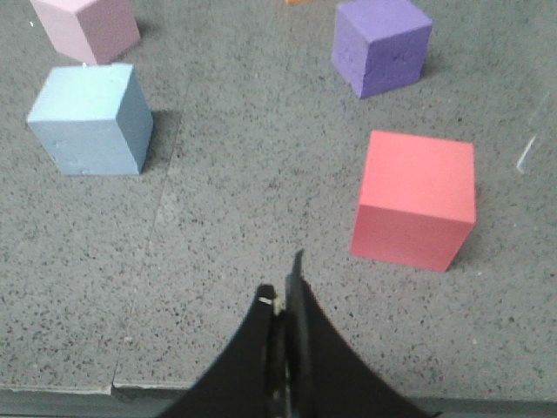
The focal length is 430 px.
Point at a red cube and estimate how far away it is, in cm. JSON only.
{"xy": [416, 202], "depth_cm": 23.7}
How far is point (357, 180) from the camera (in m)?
0.32
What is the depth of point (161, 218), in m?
0.31
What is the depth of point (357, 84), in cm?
37.3
